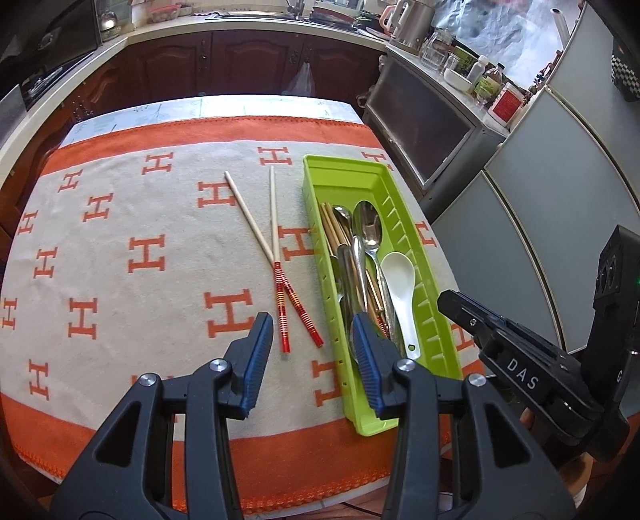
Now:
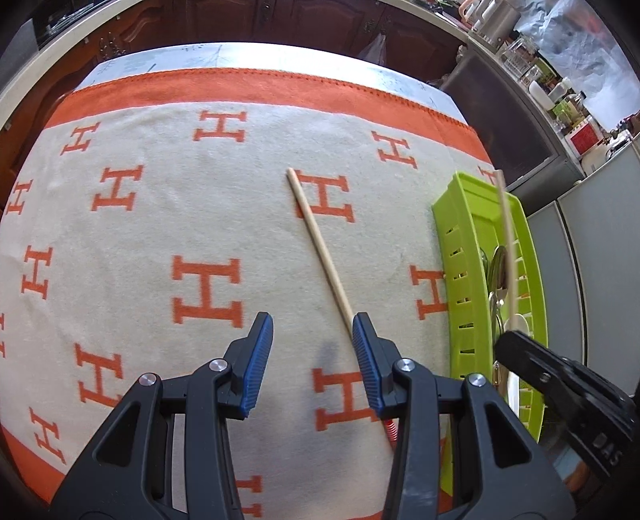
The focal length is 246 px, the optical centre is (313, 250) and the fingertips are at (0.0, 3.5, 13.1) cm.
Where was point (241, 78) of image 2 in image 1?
[171, 128]
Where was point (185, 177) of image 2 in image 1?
[136, 196]
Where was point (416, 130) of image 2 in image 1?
[298, 138]
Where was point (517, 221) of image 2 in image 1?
[386, 182]
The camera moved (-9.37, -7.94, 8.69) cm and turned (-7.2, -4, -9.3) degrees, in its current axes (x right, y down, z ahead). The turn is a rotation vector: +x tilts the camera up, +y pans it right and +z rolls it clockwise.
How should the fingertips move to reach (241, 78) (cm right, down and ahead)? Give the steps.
Same point in image 1: (171, 128)
Lens distortion: too large to triangulate
Depth ≈ 22.4 cm
Right of the camera ≈ -8.3 cm
Down from the camera ≈ -19.9 cm
Offset = (right, down, depth) - fingertips = (-8.3, -19.9, 22.4) - (0.0, 3.5, 13.1) = (-8.3, -23.4, 9.3) cm
Between the fingers? no
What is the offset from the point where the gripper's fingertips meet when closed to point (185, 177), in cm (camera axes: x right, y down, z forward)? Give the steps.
Same point in image 1: (136, 196)
Lens distortion: too large to triangulate
Depth ≈ 16.7 cm
Right of the camera ≈ -10.0 cm
Down from the camera ≈ -5.7 cm
Offset = (right, down, depth) - fingertips = (-10.0, -5.7, 16.7) - (0.0, 3.5, 13.1) = (-10.0, -9.2, 3.6) cm
Between the fingers? no
